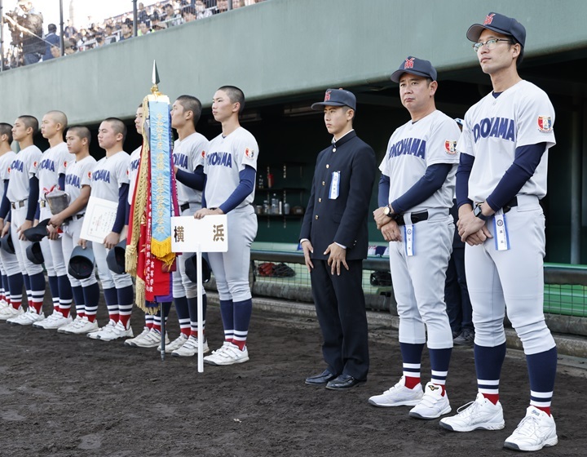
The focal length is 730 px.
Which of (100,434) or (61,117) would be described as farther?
(61,117)

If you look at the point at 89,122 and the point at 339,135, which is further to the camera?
the point at 89,122

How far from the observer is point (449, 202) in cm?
439

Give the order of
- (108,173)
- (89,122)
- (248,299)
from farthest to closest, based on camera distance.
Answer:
(89,122)
(108,173)
(248,299)

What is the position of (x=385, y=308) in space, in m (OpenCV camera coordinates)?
(0.99, 0.87, 7.86)

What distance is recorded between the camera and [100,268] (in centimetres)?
701

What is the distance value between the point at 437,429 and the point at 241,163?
271cm

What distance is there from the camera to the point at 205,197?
5.95 metres

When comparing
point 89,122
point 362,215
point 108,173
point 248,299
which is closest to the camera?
point 362,215

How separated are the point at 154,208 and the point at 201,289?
744 mm

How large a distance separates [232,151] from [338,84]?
2570 mm

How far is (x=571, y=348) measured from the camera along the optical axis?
596cm

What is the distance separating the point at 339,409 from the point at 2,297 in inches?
243

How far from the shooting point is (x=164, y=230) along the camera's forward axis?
5816 mm

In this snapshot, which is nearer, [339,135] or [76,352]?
[339,135]

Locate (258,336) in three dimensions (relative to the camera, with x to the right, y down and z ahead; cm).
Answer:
(-36, 108, 728)

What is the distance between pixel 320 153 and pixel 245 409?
1.91 meters

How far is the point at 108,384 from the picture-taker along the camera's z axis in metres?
5.15

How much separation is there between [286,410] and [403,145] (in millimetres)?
1751

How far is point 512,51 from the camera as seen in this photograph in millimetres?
3643

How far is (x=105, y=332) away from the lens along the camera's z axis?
7.07 metres

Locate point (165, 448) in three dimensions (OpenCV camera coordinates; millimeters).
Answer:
(-643, 1107, 3660)

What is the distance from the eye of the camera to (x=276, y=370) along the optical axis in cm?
560
